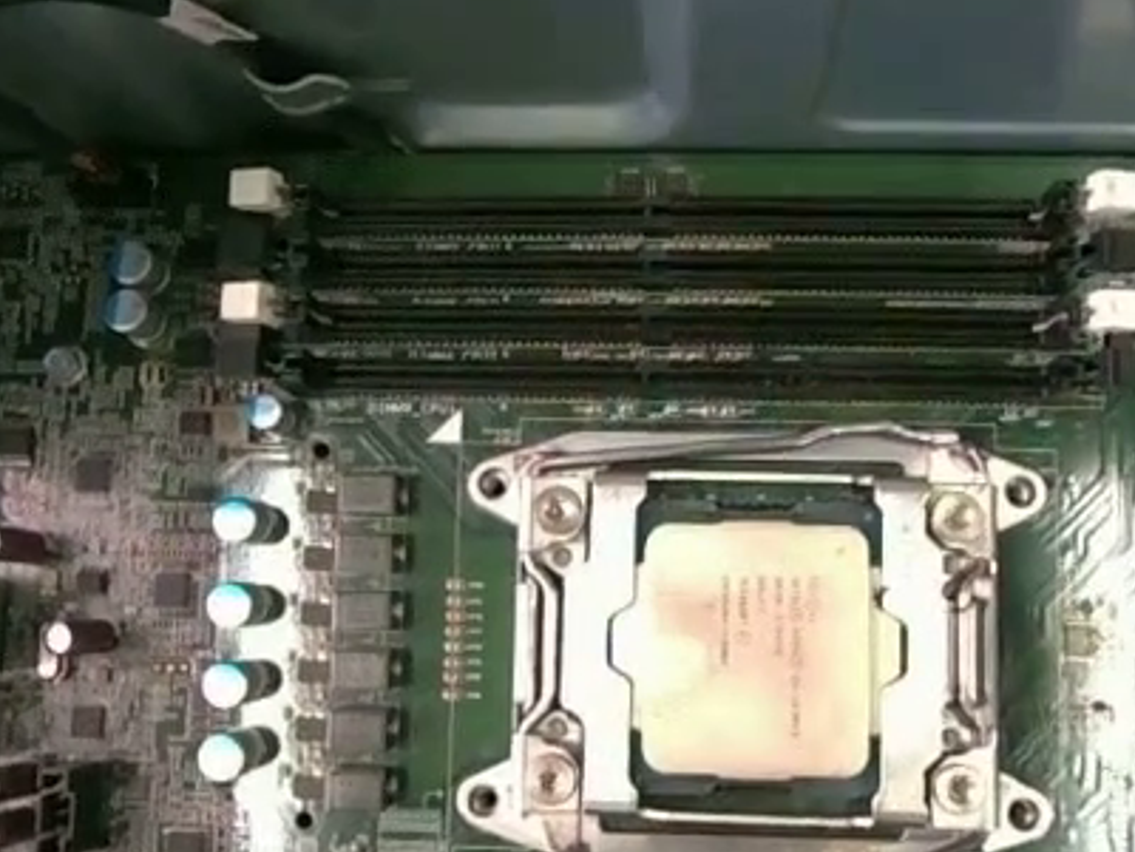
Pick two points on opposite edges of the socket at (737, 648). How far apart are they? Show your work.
Real span ≈ 8.3 cm
Edge pixels: (515, 648), (997, 648)
Span in the image = 997 − 515 = 482 px
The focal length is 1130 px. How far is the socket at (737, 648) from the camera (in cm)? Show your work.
Distance = focal length × real span / span in the image = 1130 × 8.3 / 482 = 19.5 cm
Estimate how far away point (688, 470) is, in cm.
19.9
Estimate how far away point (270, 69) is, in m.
0.186
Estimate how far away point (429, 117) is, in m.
0.208
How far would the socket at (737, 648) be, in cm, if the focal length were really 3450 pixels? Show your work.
Distance = focal length × real span / span in the image = 3450 × 8.3 / 482 = 59.4 cm
